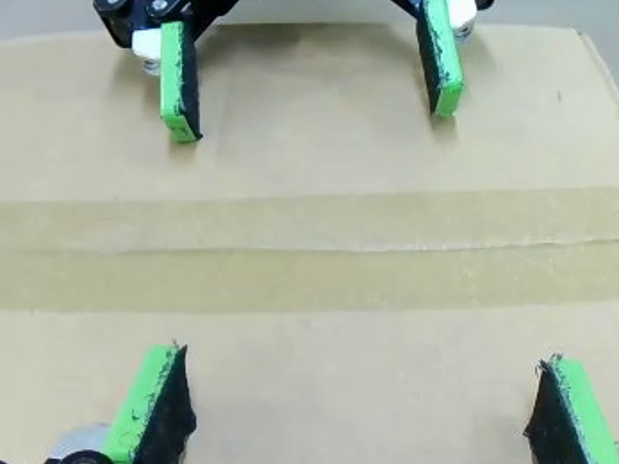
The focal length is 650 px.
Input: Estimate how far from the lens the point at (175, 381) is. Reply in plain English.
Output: It's 13.2 centimeters away.
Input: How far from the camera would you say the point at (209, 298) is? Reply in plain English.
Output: Its depth is about 17.7 centimeters.
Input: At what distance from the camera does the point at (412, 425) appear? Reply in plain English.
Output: 15.0 centimeters, roughly.
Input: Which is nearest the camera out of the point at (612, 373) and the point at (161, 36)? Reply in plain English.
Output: The point at (612, 373) is closer.
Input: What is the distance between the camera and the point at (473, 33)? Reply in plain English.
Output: Somewhere near 26.5 centimeters.
